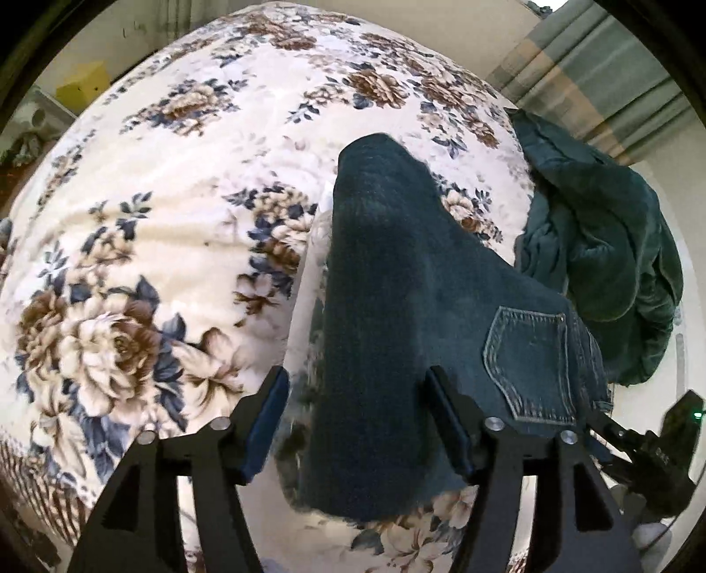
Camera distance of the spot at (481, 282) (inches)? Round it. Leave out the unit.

7

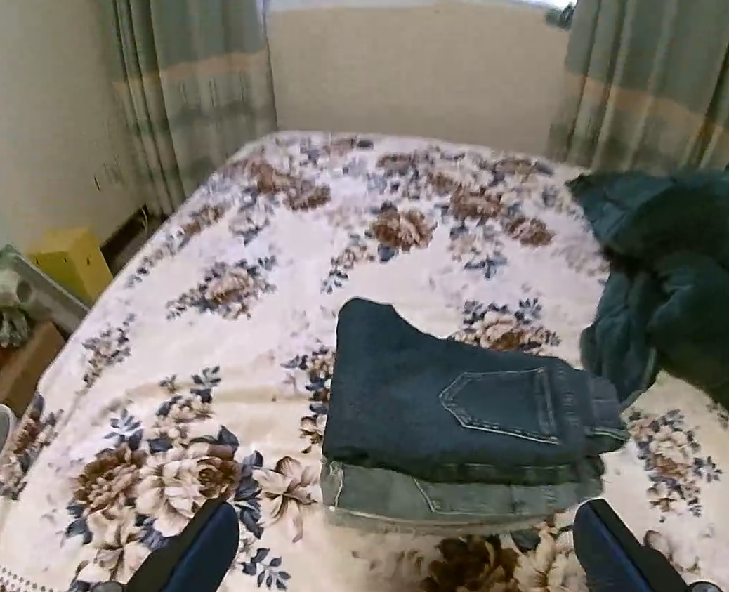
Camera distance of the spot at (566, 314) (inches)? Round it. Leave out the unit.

30

